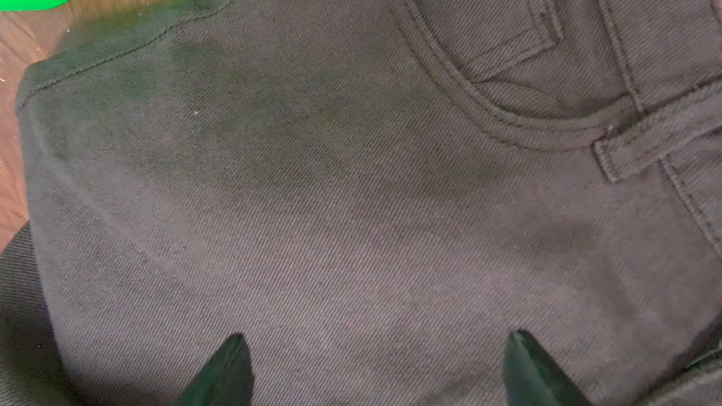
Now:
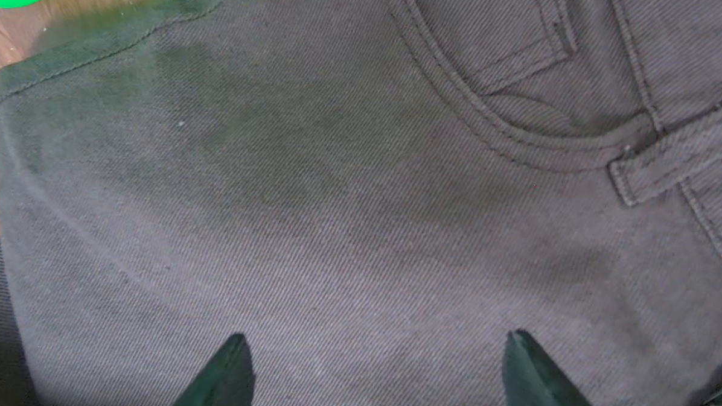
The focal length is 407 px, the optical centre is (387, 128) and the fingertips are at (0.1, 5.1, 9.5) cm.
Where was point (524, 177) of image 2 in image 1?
[514, 156]
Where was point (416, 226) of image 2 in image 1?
[413, 202]
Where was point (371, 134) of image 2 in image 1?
[371, 120]
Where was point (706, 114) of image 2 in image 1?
[684, 95]
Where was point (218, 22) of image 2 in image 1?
[229, 19]
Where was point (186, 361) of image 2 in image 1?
[200, 336]
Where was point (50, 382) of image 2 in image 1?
[76, 355]
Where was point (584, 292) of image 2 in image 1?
[570, 262]
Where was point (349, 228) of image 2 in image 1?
[352, 205]
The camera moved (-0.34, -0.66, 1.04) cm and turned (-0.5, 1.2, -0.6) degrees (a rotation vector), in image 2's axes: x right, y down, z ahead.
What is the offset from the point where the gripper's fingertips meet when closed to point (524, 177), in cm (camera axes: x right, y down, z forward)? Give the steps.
Match in image 1: (514, 156)
Lens distortion: small
Without the rotation = (514, 156) rotated by (0.5, -1.2, 0.6) degrees = (504, 154)
Parallax in y = 154 − 177 = -23 px
Pixels from centre = 154 − 128 = 26 px
Depth = (focal length × move down − pixels from centre × move ahead) / parallax = (407 × (-0.66) − 26 × 1.04) / (-23) = (-268.62 − 27.04) / (-23) = -295.66 / (-23) = 12.9 cm
Right of the camera ≈ 4.4 cm
Down from the camera ≈ 1.4 cm
Offset = (right, down, depth) − fingertips = (4.4, 1.4, 12.9) − (0.1, 5.1, 9.5) = (4.3, -3.7, 3.4) cm
Would closing now pinch that exact spot? no
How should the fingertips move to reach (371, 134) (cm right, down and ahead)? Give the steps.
Match in image 1: (371, 120)
Lens distortion: small
Without the rotation = (371, 120) rotated by (0.5, -1.2, 0.6) degrees = (363, 116)
Parallax in y = 116 − 134 = -18 px
Pixels from centre = 116 − 128 = -12 px
Depth = (focal length × move down − pixels from centre × move ahead) / parallax = (407 × (-0.66) − (-12) × 1.04) / (-18) = (-268.62 − (-12.48)) / (-18) = -256.14 / (-18) = 14.2 cm
Right of the camera = (x − centre x) × depth / focal length = (371 − 387) × 14.2 / 407 = -0.6 cm
Down from the camera = (y − centre y) × depth / focal length = (134 − 128) × 14.2 / 407 = 0.2 cm
Offset = (right, down, depth) − fingertips = (-0.6, 0.2, 14.2) − (0.1, 5.1, 9.5) = (-0.7, -4.9, 4.7) cm
Would closing now pinch that exact spot? no
